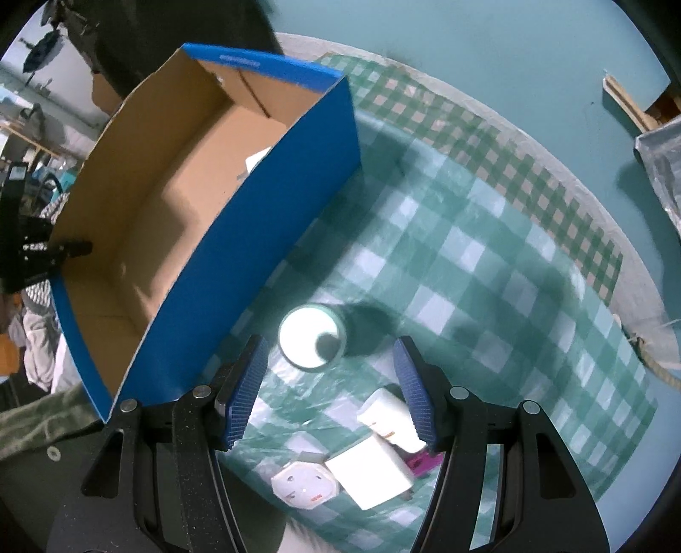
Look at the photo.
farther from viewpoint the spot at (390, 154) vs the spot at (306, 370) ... The spot at (390, 154)
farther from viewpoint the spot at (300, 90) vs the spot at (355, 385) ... The spot at (355, 385)
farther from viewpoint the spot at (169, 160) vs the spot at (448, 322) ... The spot at (169, 160)
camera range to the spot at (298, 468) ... 183 millimetres
